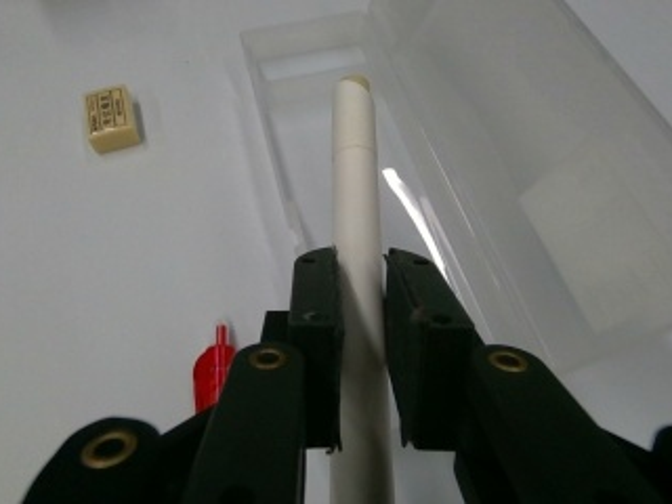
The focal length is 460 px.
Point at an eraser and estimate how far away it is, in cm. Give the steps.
Pixel: (112, 129)
Edge pixels: (87, 124), (132, 114)
Apparent size = sqrt((132 - 87)^2 + (124 - 114)^2) = 46 px
Actual size ≈ 2.2 cm
Depth = focal length * actual size / apparent size = 460 * 2.2 / 46 = 22.0 cm
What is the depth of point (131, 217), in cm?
21.4
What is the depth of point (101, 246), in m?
0.207
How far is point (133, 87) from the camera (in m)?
0.255
